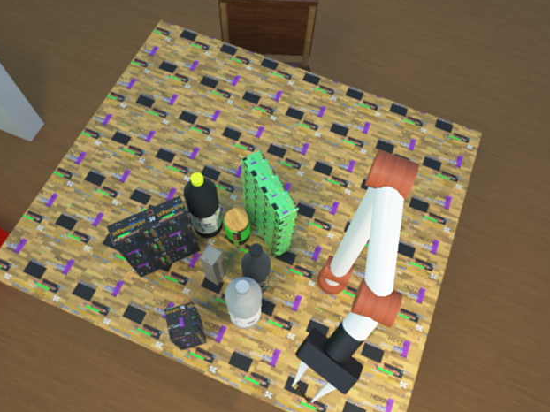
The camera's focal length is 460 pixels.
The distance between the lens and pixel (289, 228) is 122 centimeters.
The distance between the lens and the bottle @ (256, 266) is 114 centimeters.
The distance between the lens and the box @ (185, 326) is 111 centimeters.
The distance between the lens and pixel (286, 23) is 205 centimeters.
